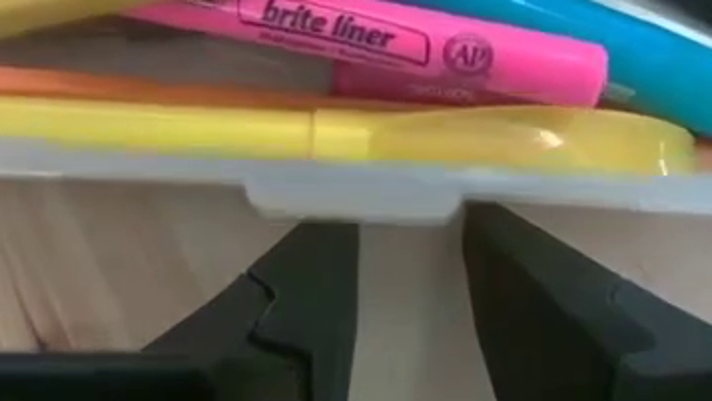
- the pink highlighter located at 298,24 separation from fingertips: 4 centimeters
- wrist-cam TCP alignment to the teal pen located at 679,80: Right: 4 centimeters, up: 2 centimeters
